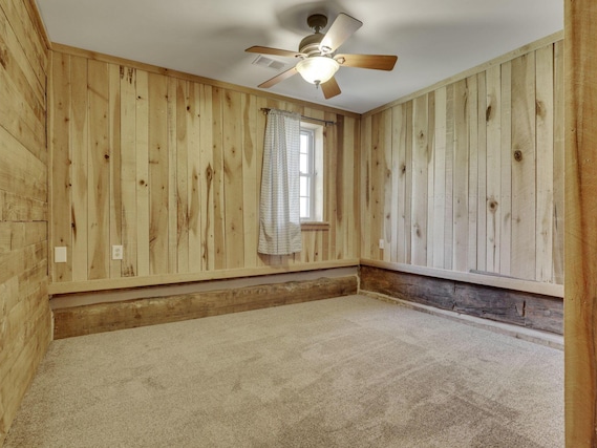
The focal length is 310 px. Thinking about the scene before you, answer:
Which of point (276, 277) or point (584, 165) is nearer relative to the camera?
point (584, 165)

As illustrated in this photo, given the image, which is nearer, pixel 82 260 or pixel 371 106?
pixel 82 260

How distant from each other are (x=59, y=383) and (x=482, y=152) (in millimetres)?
3630

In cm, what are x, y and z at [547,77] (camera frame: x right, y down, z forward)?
(192, -114, 250)

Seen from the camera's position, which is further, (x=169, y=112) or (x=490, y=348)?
(x=169, y=112)

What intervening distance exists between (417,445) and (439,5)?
2501 millimetres

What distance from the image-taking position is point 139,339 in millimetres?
2420

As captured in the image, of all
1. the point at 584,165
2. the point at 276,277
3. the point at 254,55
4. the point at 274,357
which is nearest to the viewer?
the point at 584,165

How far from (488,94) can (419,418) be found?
8.91 ft

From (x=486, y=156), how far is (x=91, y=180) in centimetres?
346

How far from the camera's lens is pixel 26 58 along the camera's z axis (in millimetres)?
1746

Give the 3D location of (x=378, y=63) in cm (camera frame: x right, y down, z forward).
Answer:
(56, -113, 222)

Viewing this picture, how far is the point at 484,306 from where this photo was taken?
291 centimetres

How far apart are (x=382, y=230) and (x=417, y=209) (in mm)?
539

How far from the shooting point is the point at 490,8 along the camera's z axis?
2110 mm

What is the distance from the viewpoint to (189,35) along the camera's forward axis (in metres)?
2.33

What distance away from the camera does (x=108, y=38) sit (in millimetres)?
2336

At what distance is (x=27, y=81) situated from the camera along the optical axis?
5.78ft

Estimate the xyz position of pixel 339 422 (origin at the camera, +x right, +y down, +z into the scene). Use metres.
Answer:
(0.19, 0.92, 1.46)

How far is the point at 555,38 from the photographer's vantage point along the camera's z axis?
241 centimetres

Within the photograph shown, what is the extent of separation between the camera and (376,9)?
6.84 ft

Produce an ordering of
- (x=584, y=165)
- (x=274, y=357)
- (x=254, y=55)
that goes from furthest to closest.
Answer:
(x=254, y=55) > (x=274, y=357) > (x=584, y=165)

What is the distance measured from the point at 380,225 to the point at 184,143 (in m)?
2.47
